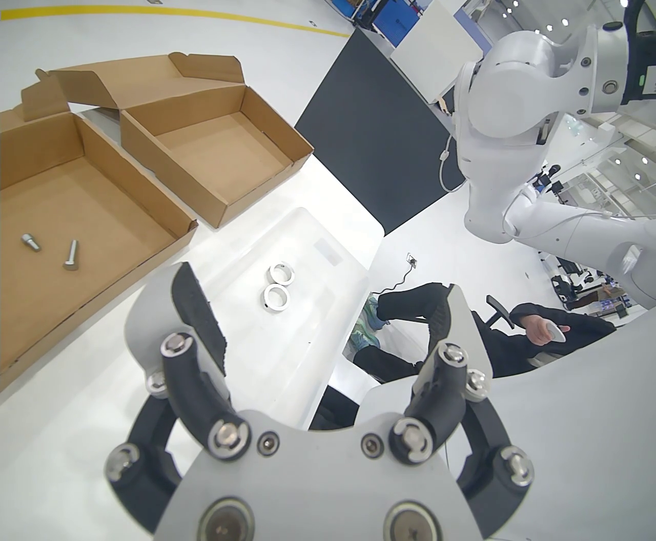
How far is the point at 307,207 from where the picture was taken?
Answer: Roughly 23.3 in.
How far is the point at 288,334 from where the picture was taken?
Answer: Roughly 16.6 in.
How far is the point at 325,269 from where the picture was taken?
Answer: Roughly 19.5 in.
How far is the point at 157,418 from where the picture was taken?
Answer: Roughly 2.8 in.
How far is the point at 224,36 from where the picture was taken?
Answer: Roughly 77.0 in.
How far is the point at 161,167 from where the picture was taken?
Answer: Roughly 14.9 in.
